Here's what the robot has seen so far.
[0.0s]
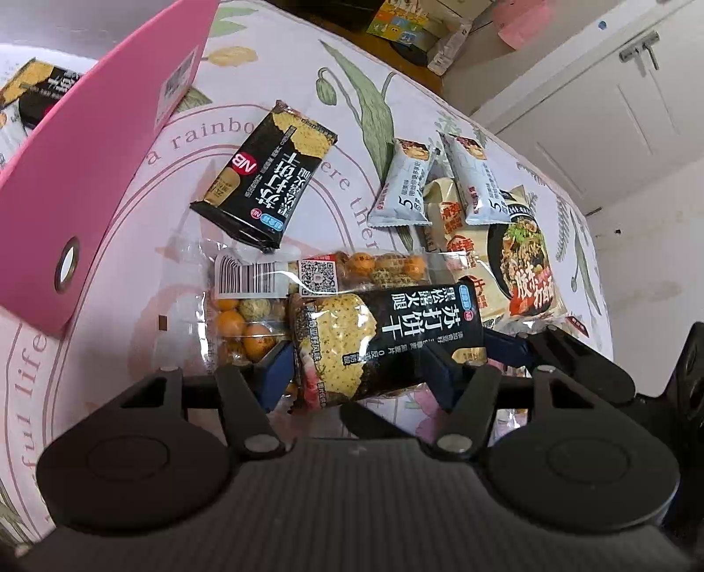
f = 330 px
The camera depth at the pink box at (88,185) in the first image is 9.9 cm.
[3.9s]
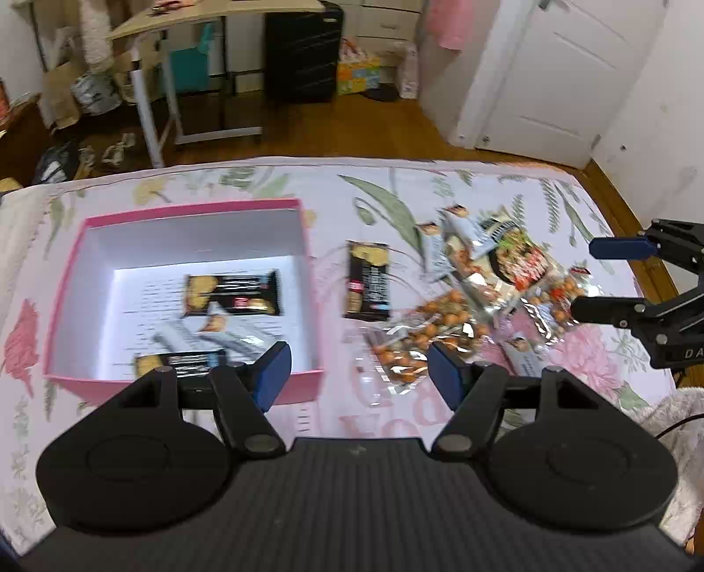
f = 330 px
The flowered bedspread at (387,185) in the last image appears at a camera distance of 55.8 cm.
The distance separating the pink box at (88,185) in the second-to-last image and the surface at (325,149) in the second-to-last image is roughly 17.1 cm.
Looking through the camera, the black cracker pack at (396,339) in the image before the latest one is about 16.2 cm away.
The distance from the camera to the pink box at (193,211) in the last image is 34.4 cm.
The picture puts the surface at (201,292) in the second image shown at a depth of 37.8 cm.
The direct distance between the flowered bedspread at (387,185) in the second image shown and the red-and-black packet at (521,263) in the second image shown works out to 26.1 cm.
